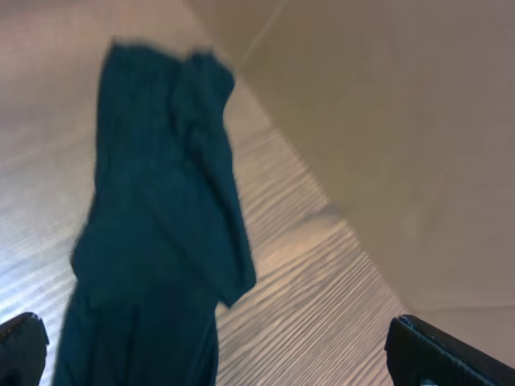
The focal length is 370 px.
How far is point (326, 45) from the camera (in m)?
0.374
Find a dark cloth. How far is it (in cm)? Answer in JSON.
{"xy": [162, 262], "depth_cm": 35.5}
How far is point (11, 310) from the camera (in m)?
0.302
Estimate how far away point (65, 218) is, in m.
0.341
